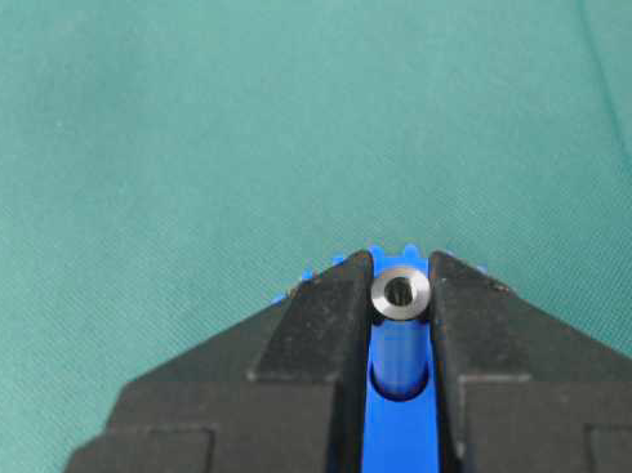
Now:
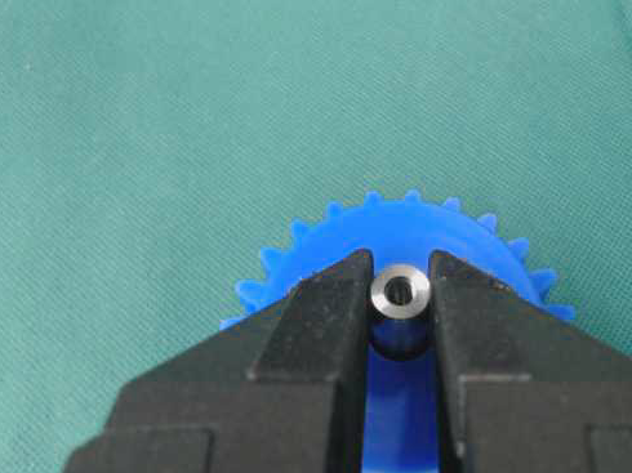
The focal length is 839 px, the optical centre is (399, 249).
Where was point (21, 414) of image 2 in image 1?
[56, 444]
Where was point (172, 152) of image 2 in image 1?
[192, 204]
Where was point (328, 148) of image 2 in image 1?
[333, 200]
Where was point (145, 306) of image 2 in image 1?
[168, 345]
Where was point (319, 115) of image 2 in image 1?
[325, 169]
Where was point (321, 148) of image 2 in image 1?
[328, 200]
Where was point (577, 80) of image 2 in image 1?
[560, 137]
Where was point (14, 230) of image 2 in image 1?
[49, 275]
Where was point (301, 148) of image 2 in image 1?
[309, 200]
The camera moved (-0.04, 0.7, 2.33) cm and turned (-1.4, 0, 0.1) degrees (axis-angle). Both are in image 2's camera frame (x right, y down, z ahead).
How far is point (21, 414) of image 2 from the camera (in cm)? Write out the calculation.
Match in image 1: (56, 444)
Lens distortion: small
Without the rotation = (56, 444) rotated by (1.4, 0, -0.1) degrees = (58, 423)
Disparity in x = 58 − 21 = 37 px
Pixels from centre = 58 − 399 = -341 px
Depth = (focal length × move right − pixels from centre × move ahead) ÷ disparity = (839 × (-0.04) − (-341) × 2.33) ÷ 37 = (-33.56 − (-794.53)) ÷ 37 = 760.97 ÷ 37 = 20.6 cm
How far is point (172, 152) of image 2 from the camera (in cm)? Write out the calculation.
Match in image 1: (192, 204)
Lens distortion: small
Without the rotation = (192, 204) rotated by (1.4, 0, -0.1) degrees = (192, 184)
Disparity in y = 184 − 152 = 32 px
Pixels from centre = 184 − 249 = -65 px
Depth = (focal length × move down − pixels from centre × move ahead) ÷ disparity = (839 × 0.7 − (-65) × 2.33) ÷ 32 = (587.3 − (-151.45)) ÷ 32 = 738.75 ÷ 32 = 23.1 cm
